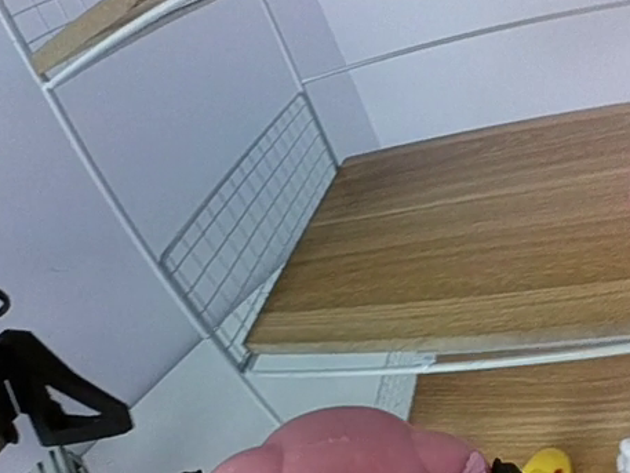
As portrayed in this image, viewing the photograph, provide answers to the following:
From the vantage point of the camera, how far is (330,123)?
0.81m

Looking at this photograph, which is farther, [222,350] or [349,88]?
[349,88]

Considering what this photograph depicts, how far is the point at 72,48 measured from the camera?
0.14 meters

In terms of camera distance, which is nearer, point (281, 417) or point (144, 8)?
point (144, 8)

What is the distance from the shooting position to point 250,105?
705 mm

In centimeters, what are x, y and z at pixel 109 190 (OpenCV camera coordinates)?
(-8.4, -1.9, 18.1)

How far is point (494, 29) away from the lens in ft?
1.87

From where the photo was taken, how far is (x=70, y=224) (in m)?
0.56

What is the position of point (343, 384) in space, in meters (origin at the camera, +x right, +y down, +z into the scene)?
(0.032, 0.166, 0.517)

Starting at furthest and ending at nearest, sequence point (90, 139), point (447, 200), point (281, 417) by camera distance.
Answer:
point (90, 139)
point (281, 417)
point (447, 200)

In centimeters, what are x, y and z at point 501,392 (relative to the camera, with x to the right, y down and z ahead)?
(17.4, 14.6, 40.4)

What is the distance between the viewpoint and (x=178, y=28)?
607 mm

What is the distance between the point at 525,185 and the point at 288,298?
5.69 inches

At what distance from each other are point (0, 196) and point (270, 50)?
0.45 meters

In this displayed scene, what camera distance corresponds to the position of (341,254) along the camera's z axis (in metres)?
0.27

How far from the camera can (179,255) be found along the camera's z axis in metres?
0.21

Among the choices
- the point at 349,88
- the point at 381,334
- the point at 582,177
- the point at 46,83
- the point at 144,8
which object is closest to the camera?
the point at 144,8

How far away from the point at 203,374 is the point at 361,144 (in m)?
0.50

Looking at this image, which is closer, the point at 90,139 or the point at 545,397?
the point at 545,397

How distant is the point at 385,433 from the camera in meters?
0.08

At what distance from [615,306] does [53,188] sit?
596 mm

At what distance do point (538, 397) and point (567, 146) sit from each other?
24.4 cm

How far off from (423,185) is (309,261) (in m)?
0.09
